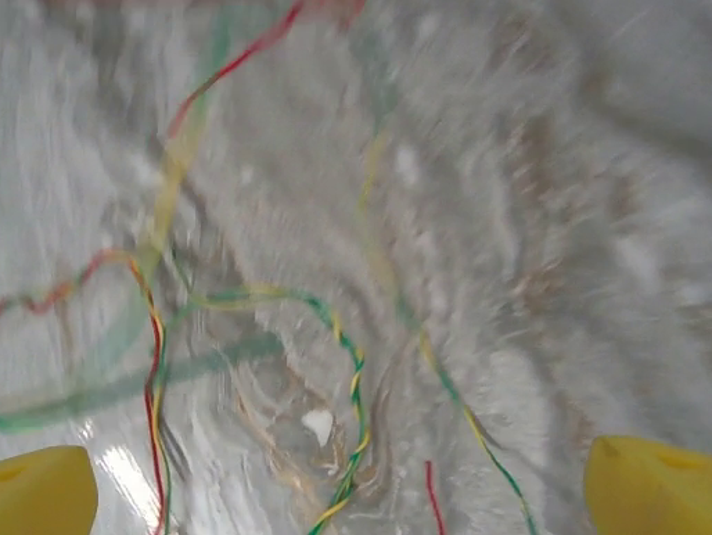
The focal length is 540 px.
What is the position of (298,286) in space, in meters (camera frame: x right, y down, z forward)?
(-0.038, 0.012, 0.360)

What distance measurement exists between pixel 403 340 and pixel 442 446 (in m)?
0.067

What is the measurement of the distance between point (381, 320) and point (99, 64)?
31.3 cm

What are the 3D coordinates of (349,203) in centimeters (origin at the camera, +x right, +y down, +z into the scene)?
(-0.5, -4.4, 36.9)

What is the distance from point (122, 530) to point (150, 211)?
214 mm

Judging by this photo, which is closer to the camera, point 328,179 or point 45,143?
point 328,179

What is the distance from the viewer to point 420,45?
39.2 centimetres

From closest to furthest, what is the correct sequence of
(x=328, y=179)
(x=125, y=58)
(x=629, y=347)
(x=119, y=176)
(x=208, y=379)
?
(x=629, y=347) → (x=208, y=379) → (x=328, y=179) → (x=119, y=176) → (x=125, y=58)

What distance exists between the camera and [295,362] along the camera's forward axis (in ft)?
1.141

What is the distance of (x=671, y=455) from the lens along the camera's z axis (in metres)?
0.085

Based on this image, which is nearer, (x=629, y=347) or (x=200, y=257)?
(x=629, y=347)

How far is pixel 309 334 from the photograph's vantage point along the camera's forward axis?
1.152 feet

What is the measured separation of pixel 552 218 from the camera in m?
0.348

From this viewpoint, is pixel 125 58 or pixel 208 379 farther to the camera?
pixel 125 58

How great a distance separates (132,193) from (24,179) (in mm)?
97

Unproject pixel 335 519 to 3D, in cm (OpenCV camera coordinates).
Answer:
(-1.2, 14.9, 32.2)

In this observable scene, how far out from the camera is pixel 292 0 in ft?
1.369

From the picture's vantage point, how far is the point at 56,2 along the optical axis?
45.3 cm

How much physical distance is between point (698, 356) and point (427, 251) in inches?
6.56

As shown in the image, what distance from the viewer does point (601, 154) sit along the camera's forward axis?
354 mm

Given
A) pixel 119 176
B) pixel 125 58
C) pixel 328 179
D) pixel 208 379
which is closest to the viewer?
pixel 208 379

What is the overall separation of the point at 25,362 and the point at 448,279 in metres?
0.301

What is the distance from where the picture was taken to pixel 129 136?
408mm
